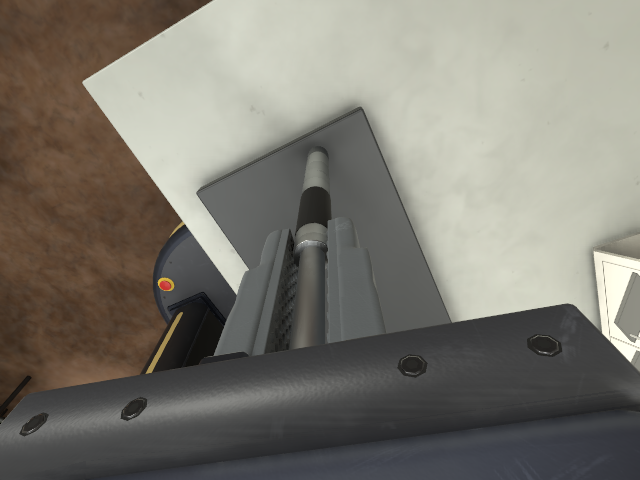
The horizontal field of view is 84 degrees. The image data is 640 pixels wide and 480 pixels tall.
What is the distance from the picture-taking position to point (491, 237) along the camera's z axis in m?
0.329

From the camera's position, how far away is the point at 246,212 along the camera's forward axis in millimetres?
301

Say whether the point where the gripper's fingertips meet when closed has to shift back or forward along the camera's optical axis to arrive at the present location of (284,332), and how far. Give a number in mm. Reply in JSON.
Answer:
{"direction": "back", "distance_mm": 45}

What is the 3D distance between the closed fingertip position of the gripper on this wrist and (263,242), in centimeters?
16.6

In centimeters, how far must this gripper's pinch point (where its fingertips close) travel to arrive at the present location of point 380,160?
14.7

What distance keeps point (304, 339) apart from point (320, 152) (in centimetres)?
18.3

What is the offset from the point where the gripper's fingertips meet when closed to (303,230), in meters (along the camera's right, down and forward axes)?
(-0.004, -0.006, -0.007)

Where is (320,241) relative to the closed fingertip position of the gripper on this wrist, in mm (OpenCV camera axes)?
(3, -1, -16)

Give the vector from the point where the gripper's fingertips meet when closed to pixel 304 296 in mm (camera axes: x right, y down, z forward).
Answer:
(-2, 16, -43)

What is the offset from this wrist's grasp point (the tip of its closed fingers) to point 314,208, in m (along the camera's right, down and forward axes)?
(0.000, -0.016, 0.010)

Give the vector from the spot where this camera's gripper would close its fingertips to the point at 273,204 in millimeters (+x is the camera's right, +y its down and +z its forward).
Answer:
(-36, -31, 142)

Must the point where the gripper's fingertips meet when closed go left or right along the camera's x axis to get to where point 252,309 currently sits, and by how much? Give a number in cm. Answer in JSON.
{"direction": "left", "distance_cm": 1.7}

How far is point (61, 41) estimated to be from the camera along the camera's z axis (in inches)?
38.49

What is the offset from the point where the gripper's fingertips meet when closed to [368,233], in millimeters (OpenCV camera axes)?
(45, -7, 154)

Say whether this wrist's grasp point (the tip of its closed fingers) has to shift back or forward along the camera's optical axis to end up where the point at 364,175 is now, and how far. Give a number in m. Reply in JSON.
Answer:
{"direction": "forward", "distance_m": 0.129}

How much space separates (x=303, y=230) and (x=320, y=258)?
0.019m

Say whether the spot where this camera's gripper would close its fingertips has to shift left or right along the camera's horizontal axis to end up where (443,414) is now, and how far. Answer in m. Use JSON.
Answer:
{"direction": "right", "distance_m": 0.020}

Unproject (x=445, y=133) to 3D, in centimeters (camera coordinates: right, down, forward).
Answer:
(10.0, -8.5, 28.5)

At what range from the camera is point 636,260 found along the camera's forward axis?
0.986ft
